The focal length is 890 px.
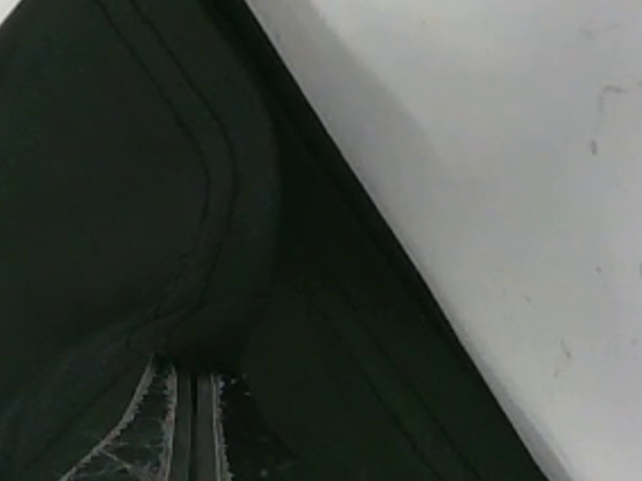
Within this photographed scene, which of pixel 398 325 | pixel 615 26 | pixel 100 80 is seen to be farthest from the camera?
pixel 100 80

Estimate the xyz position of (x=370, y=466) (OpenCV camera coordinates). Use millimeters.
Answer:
(9, 44, 174)

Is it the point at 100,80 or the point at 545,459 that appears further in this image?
the point at 100,80

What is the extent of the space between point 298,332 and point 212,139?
0.140 ft

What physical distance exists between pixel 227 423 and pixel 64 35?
117mm

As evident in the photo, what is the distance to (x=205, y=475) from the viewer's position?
0.09m

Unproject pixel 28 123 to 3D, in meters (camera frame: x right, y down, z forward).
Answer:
(-0.068, -0.027, 0.201)

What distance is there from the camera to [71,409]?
8.30 inches

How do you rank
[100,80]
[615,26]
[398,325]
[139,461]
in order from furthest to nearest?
[100,80] > [398,325] > [615,26] > [139,461]

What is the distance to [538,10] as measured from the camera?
0.15 meters

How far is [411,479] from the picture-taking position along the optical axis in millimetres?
171

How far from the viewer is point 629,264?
15.1cm

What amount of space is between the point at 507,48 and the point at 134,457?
0.10 meters

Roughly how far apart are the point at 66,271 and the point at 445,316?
0.09 meters

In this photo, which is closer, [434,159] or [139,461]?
[139,461]

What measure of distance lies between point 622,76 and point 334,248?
5.8 centimetres

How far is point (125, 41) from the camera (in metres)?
0.19

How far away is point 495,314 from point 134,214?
3.15 inches

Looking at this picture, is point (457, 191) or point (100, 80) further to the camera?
point (100, 80)

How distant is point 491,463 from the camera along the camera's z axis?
0.538 feet

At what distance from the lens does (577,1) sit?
0.489 feet

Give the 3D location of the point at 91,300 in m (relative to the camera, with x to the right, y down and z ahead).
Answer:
(-0.053, 0.014, 0.202)

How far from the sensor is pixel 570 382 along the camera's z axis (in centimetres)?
15.8
